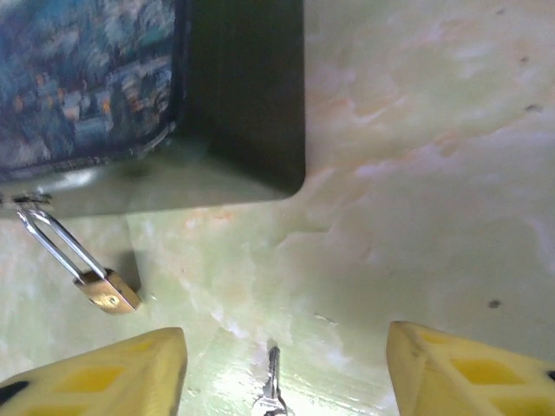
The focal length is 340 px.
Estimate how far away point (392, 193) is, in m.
0.140
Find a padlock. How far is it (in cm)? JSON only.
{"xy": [107, 290], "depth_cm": 17.9}
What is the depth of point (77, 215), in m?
0.217
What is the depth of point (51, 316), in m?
0.232
